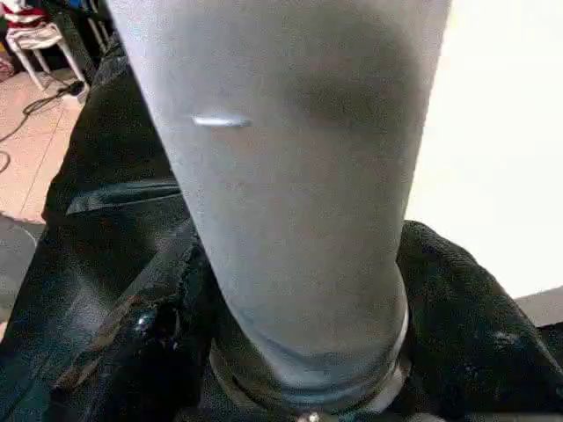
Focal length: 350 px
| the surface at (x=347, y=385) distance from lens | 0.090 m. |
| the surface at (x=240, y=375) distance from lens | 0.095 m. |
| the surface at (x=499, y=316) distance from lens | 0.067 m. |
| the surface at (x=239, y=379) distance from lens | 0.095 m. |
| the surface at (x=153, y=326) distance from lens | 0.066 m. |
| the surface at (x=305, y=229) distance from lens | 0.061 m. |
